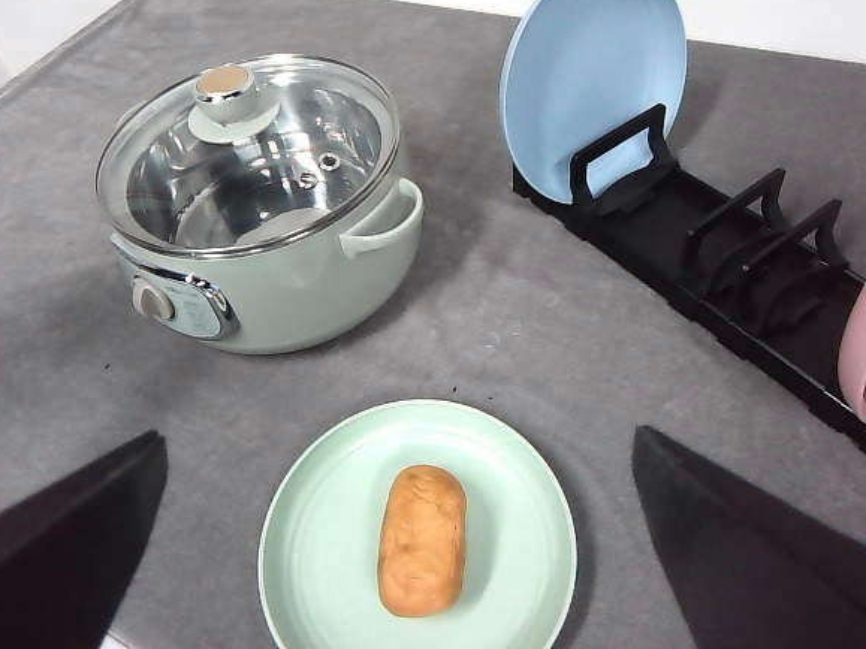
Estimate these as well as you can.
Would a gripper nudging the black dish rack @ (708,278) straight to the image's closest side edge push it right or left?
right

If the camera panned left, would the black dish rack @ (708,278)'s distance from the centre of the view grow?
yes

